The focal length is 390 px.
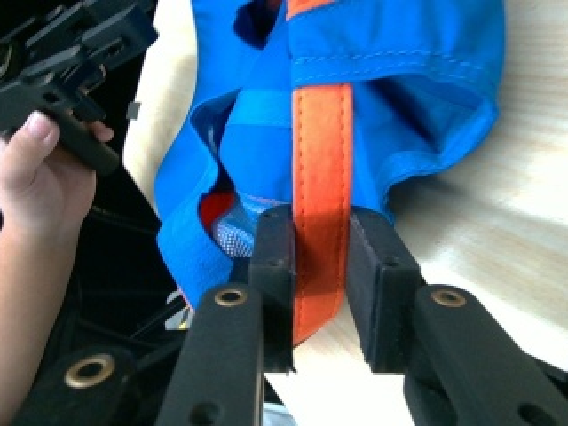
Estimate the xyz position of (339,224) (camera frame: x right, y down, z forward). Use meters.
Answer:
(0.014, 0.003, 0.097)

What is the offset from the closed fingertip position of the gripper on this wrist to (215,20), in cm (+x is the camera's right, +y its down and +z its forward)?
(-5.1, -12.5, 12.4)

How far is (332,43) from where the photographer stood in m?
0.085

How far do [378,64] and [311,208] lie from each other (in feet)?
0.119

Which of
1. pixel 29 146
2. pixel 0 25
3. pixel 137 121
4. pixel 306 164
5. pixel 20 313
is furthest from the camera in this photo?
pixel 0 25

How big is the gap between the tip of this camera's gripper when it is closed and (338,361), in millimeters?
65

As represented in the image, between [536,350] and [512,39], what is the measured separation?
87mm

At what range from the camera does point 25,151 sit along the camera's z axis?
25.1cm

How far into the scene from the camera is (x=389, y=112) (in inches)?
4.58

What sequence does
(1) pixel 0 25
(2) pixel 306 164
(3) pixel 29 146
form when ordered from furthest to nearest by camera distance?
(1) pixel 0 25 > (3) pixel 29 146 > (2) pixel 306 164

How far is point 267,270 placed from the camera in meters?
0.074

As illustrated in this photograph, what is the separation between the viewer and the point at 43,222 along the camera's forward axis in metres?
0.303

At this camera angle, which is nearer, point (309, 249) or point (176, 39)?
point (309, 249)

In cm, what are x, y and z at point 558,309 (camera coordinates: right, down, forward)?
(6.8, 2.4, 9.4)

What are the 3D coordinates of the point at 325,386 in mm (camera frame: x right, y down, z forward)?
(17, 69, 154)

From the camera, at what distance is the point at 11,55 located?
252 mm

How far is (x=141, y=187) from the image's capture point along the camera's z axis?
1.298 feet

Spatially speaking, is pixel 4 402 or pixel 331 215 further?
pixel 4 402

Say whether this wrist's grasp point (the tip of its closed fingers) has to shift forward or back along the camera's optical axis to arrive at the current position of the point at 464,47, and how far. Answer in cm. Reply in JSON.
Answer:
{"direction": "back", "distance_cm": 2.9}

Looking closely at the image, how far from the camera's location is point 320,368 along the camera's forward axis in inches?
6.19

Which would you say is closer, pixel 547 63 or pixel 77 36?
pixel 547 63

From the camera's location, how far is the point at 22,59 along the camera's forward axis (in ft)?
0.842

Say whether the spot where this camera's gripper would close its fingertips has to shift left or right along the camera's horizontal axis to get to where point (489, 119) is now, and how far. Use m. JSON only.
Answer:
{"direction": "right", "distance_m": 0.043}

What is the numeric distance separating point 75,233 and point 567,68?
35.5cm

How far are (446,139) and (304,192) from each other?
4.8 cm

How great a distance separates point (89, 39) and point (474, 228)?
0.768ft

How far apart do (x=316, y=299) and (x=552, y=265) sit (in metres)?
0.061
